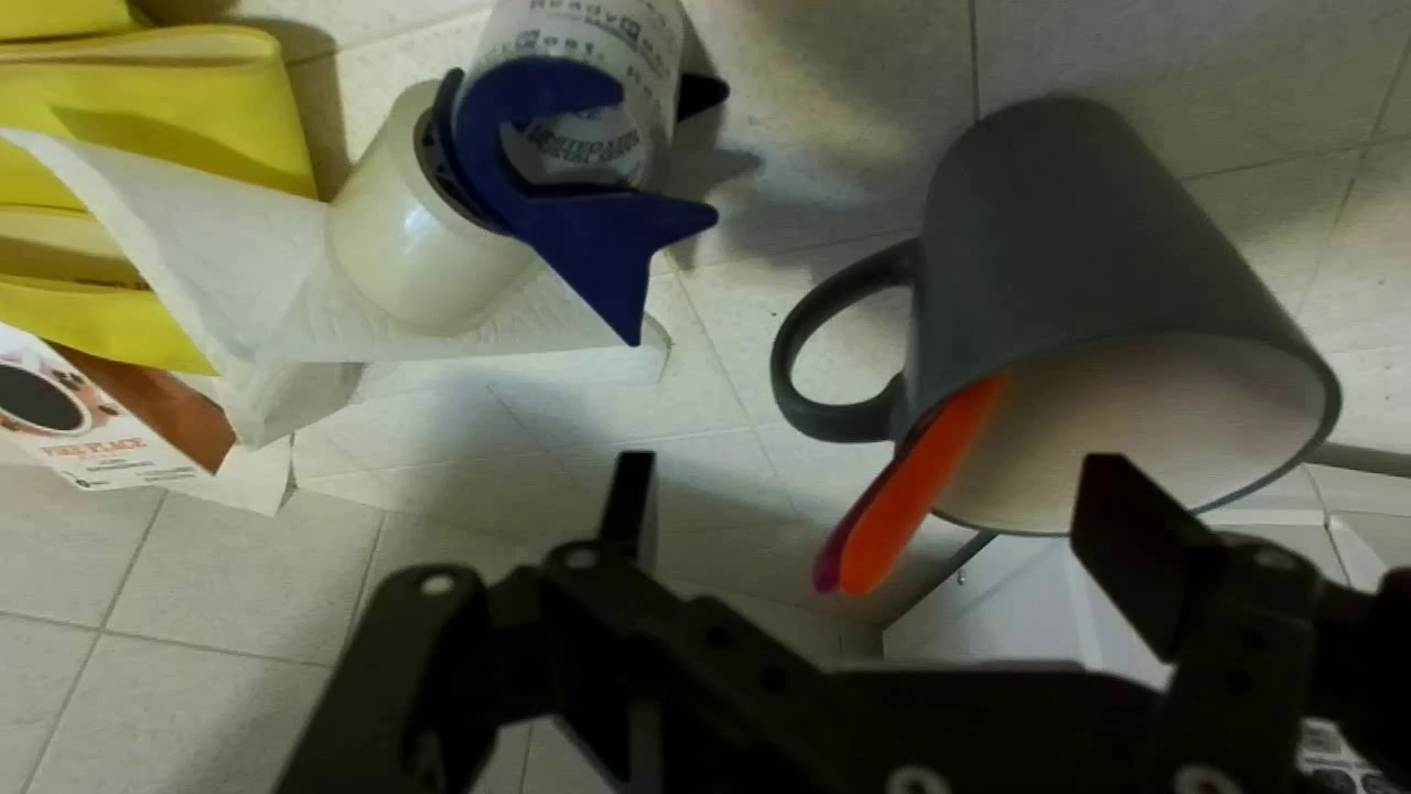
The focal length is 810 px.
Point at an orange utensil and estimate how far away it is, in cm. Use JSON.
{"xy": [908, 486], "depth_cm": 17.1}
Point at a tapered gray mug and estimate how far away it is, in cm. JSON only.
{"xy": [1089, 293], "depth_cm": 17.0}
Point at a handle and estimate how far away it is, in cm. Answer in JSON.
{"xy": [854, 422], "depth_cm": 21.6}
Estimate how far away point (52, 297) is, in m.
0.258
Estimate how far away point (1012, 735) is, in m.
0.085
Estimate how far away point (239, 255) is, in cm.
21.5
